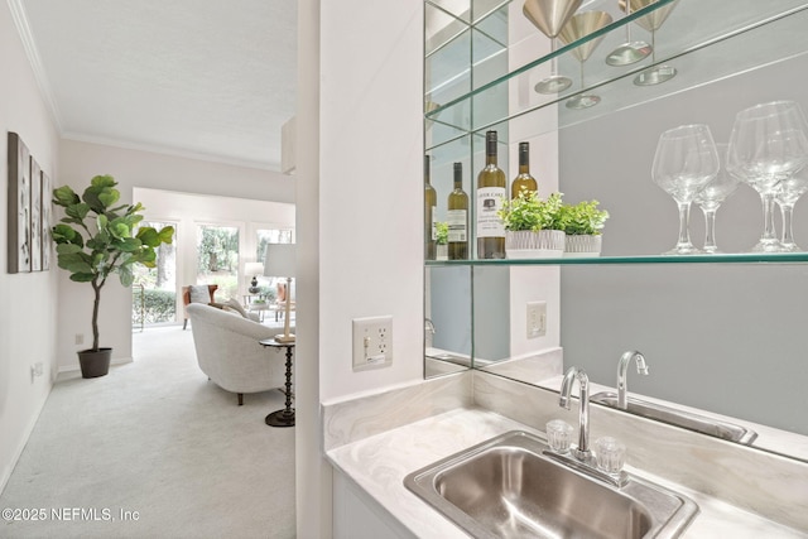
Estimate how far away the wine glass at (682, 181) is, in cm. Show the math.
Opposite edges: (685, 125), (685, 254)
Physical span ≈ 26.1 cm
Span in the image = 254 - 125 = 129 px
Focal length ≈ 390 px
Distance from the camera = focal length × physical span / span in the image = 390 × 26.1 / 129 = 78.9 cm
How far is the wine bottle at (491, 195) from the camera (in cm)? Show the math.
Opposite edges: (491, 130), (491, 259)
Physical span ≈ 36.5 cm
Span in the image = 259 - 130 = 129 px
Distance from the camera = focal length × physical span / span in the image = 390 × 36.5 / 129 = 110.3 cm
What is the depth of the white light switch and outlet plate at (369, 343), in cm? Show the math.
Opposite edges: (372, 317), (372, 369)
Physical span ≈ 13.6 cm
Span in the image = 369 - 317 = 52 px
Distance from the camera = focal length × physical span / span in the image = 390 × 13.6 / 52 = 102.0 cm
